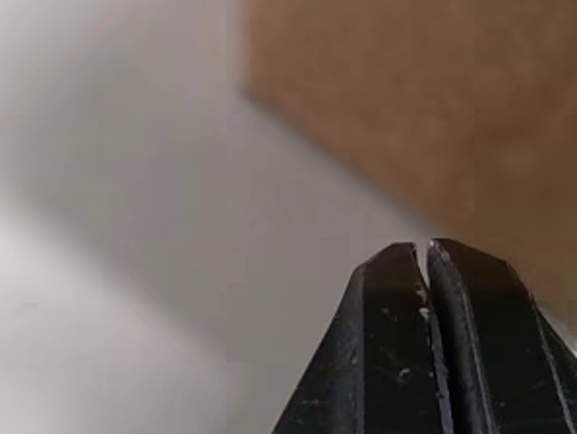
[request] Tell me if the brown wall at (x=564, y=14) is nearer to the camera than 1in.
a) Yes
b) No
[reply] b)
[request] Figure out the depth difference between the spot at (x=293, y=115) and the closer spot at (x=471, y=287)
[reply] 1in.
[request] The spot at (x=175, y=318) or the spot at (x=337, y=382): which one is nearer the camera?
a) the spot at (x=337, y=382)
b) the spot at (x=175, y=318)
[reply] a)
[request] How much distance separates the camera from the spot at (x=401, y=33)?
a) 5in
b) 3in
c) 9in
[reply] b)
[request] Please report the distance between the lens and the spot at (x=512, y=37).
a) 4in
b) 3in
[reply] b)
[request] how far between the spot at (x=401, y=33) and the spot at (x=293, y=115)
[reply] 1in.
